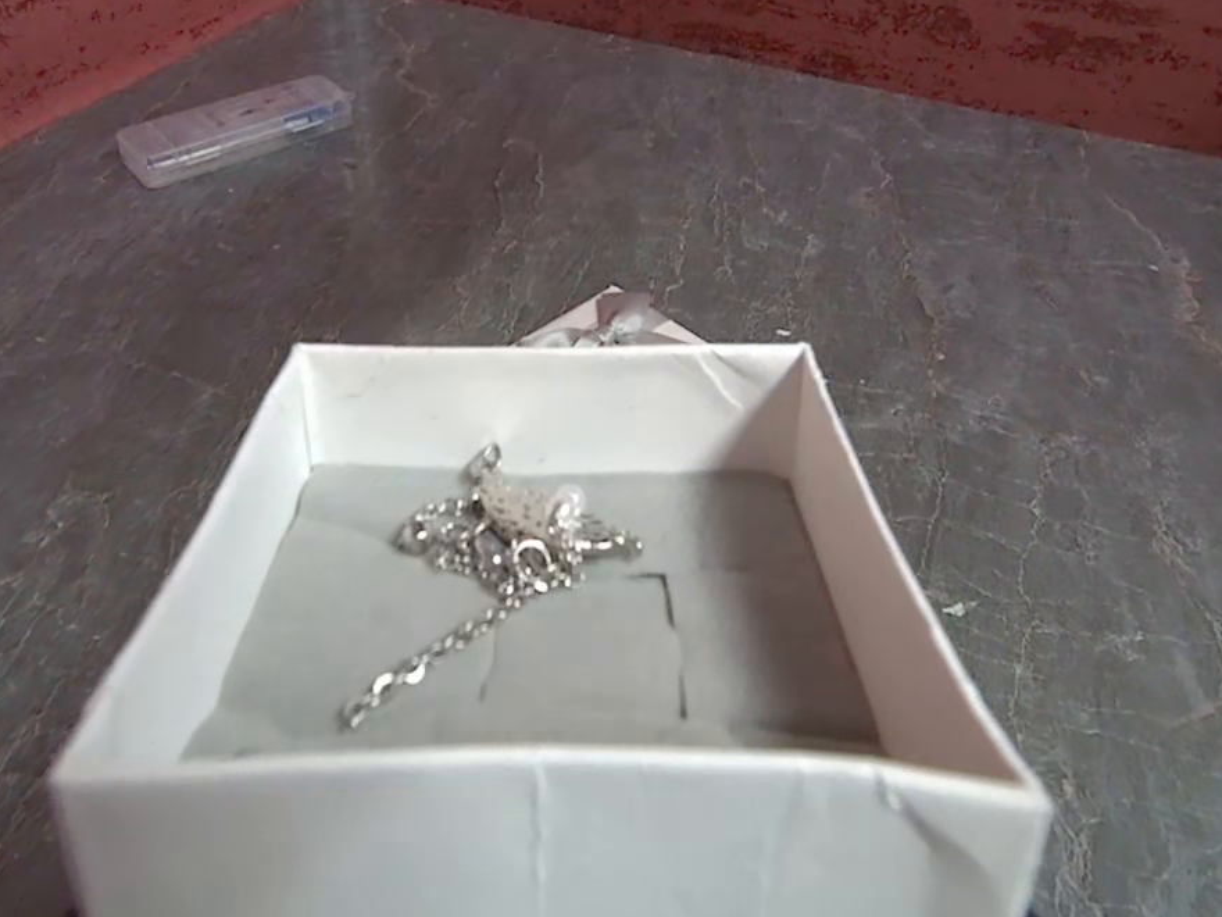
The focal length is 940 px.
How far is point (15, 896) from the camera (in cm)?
23.0
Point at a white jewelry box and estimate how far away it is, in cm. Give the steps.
Pixel: (542, 895)
Edge pixels: (90, 703), (1003, 730)
Span in pixels = sqrt((1003 - 90)^2 + (730 - 703)^2) = 913 px
Actual span: about 7.0 cm
Distance from the camera = focal length * actual span / span in pixels = 940 * 7.0 / 913 = 7.2 cm
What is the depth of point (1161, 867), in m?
0.239
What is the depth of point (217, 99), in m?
0.578
